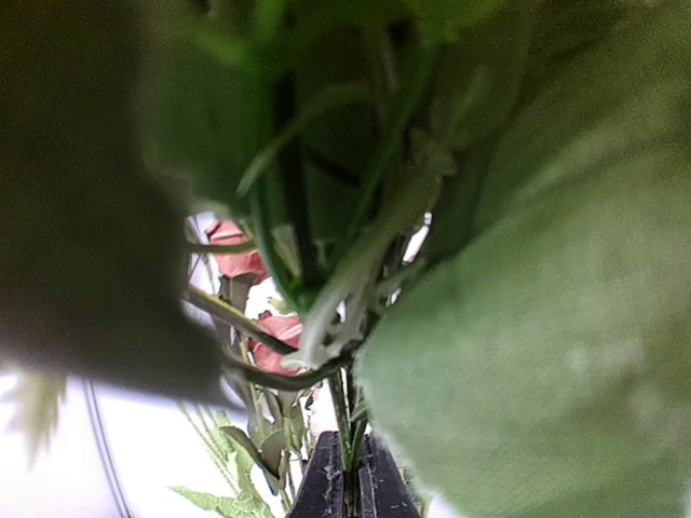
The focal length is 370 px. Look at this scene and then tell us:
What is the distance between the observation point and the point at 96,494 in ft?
2.164

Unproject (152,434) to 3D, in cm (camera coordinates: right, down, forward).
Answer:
(-43.8, 40.0, 68.3)

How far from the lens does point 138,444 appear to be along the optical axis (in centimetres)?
69.7

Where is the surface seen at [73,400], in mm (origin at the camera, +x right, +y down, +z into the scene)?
(-692, 364, 703)

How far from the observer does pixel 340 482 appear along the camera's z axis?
68 mm

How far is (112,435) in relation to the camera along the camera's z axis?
731 mm

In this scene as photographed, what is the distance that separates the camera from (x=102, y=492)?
677mm

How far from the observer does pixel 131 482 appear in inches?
27.68

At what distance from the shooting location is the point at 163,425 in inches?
26.56

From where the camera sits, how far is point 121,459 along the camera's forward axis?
716 millimetres

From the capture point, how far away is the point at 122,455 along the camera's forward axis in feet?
2.347
